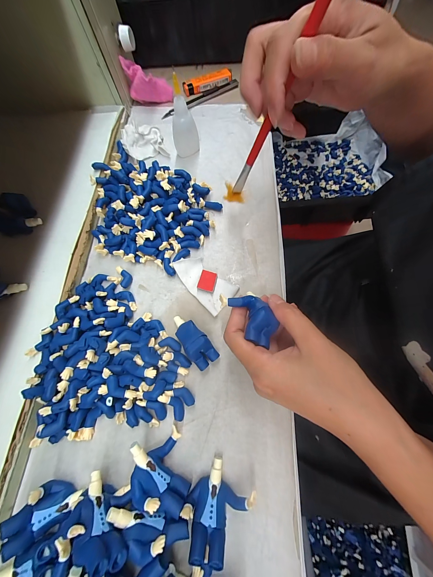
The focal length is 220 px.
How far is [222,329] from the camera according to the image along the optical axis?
0.739 feet

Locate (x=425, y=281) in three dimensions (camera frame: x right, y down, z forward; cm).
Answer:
(15.4, -0.5, 16.3)

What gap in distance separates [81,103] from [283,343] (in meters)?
0.437

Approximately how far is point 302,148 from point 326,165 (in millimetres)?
85

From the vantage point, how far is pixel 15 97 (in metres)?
0.326

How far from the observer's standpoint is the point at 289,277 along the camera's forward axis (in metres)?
0.360

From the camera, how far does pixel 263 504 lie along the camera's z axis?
17.4 centimetres

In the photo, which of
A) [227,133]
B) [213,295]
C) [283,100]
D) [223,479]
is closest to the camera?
[283,100]

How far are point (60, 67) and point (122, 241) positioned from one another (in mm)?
261

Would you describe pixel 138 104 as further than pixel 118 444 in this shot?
Yes

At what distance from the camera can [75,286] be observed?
244 mm

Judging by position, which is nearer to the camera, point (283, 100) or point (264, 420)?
point (283, 100)

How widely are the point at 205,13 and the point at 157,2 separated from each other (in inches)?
2.65

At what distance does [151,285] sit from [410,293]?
236 millimetres

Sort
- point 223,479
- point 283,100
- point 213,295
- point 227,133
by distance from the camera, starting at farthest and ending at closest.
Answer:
point 227,133 → point 213,295 → point 223,479 → point 283,100

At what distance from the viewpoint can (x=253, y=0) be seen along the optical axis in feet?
1.014

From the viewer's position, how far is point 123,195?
0.272 meters

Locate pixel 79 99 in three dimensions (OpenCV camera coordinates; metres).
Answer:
(-0.201, -0.278, 0.327)

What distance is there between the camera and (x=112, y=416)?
0.200m

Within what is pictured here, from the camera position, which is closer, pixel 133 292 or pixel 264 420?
pixel 264 420

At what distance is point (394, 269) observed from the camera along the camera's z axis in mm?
193

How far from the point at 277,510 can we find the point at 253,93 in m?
0.315

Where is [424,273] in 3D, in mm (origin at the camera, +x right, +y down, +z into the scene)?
(154, -11, 165)
